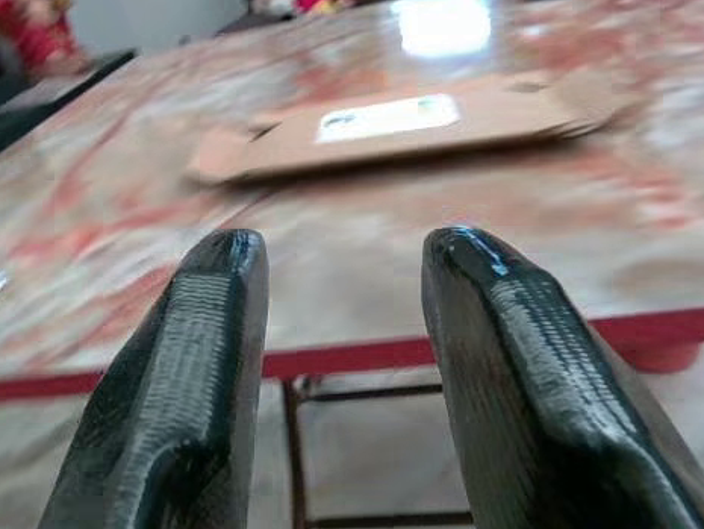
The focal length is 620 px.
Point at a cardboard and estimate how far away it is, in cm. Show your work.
Position in the image: (510, 106)
Endpoints: (197, 150), (616, 94)
Size in the image = √((616 − 197)² + (150 − 94)²) = 423 px
Real size ≈ 31.8 cm
Distance from the camera = focal length × real size ÷ size in the image = 620 × 31.8 ÷ 423 = 46.6 cm
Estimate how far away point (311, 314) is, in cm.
29.2
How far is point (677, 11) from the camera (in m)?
0.62
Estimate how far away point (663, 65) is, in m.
0.48
